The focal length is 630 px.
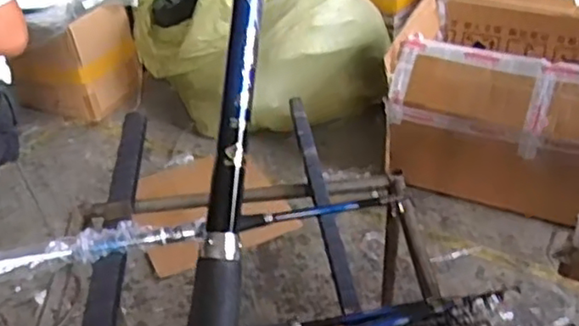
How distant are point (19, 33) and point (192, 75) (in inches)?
37.48

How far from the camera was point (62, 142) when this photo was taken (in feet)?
6.632

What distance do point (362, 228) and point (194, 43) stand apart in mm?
728

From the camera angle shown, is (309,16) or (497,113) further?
(309,16)

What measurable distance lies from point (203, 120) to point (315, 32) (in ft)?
1.427

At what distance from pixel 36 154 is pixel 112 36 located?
44.1cm

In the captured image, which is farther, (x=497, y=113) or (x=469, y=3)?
(x=469, y=3)

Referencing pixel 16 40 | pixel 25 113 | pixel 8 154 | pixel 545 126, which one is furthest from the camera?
pixel 25 113

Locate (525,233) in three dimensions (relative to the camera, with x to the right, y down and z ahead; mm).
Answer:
(579, 172, 1551)

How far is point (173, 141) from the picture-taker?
6.464 feet

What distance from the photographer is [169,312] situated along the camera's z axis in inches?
57.88

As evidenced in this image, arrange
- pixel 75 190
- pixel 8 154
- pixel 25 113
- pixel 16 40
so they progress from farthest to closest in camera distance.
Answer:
pixel 25 113 → pixel 75 190 → pixel 8 154 → pixel 16 40

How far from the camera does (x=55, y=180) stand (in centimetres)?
189.2

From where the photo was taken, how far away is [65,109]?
6.773 ft

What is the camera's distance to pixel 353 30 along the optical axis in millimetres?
1901

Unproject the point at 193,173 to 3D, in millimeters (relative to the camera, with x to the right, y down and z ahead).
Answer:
(-291, 33, 1922)

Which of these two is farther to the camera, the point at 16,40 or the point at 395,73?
the point at 395,73

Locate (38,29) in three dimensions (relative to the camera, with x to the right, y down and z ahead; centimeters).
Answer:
(-74.3, -39.6, 188.4)

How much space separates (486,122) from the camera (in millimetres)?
1503

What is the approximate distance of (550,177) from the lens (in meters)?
1.450

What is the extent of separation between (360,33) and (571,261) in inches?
50.20

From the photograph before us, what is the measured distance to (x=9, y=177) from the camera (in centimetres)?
181.6

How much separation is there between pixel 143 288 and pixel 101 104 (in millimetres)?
791
